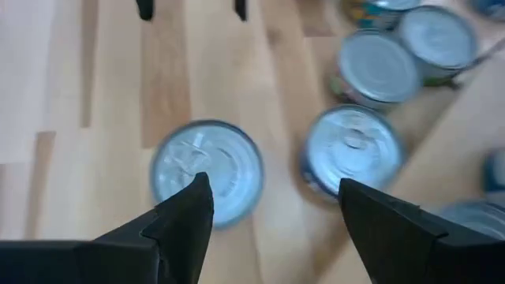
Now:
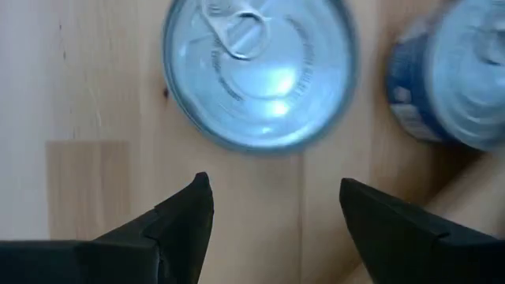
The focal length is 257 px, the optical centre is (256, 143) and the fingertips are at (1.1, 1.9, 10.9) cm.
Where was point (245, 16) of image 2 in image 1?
[194, 153]
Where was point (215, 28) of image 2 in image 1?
[178, 162]
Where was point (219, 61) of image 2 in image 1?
[182, 178]
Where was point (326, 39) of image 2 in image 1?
[242, 155]
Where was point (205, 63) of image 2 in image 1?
[174, 181]
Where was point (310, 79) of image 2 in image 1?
[237, 179]
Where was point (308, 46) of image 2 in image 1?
[232, 160]
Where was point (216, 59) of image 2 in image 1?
[180, 178]
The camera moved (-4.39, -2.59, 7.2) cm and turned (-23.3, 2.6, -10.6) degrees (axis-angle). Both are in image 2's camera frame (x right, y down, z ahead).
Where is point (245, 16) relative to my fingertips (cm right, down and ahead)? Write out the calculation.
Match in image 1: (194, 153)
Lens distortion: small
With the camera's turn undone = (194, 153) rotated by (23.3, -2.6, 10.6) degrees = (185, 30)
Shift in x = 185 - 245 = -60 px
Pixels from centre = 185 - 256 = -71 px
Depth = (focal length * move right - pixels from centre * move ahead) / shift = (257 * (-4.39) - (-71) * 7.2) / (-60) = (-1128.23 - (-511.2)) / (-60) = -617.03 / (-60) = 10.3 cm
Right of the camera = (x - centre x) * depth / focal length = (245 - 256) * 10.3 / 257 = -0.4 cm
Down from the camera = (y - centre y) * depth / focal length = (16 - 143) * 10.3 / 257 = -5.1 cm
From the fingertips = (right, down, depth) - fingertips = (-0.4, -5.1, 10.3) - (1.1, 1.9, 10.9) = (-1.5, -7.0, -0.6) cm
Is that point where the fingertips would close? no
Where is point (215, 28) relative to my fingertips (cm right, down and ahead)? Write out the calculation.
Match in image 1: (178, 162)
Lens distortion: small
With the camera's turn undone = (178, 162) rotated by (23.3, -2.6, 10.6) degrees = (167, 36)
Shift in x = 167 - 215 = -48 px
Pixels from centre = 167 - 256 = -89 px
Depth = (focal length * move right - pixels from centre * move ahead) / shift = (257 * (-4.39) - (-89) * 7.2) / (-48) = (-1128.23 - (-640.8)) / (-48) = -487.43 / (-48) = 10.2 cm
Right of the camera = (x - centre x) * depth / focal length = (215 - 256) * 10.2 / 257 = -1.6 cm
Down from the camera = (y - centre y) * depth / focal length = (28 - 143) * 10.2 / 257 = -4.6 cm
From the fingertips = (right, down, depth) - fingertips = (-1.6, -4.6, 10.2) - (1.1, 1.9, 10.9) = (-2.7, -6.5, -0.7) cm
Is that point where the fingertips would close? no
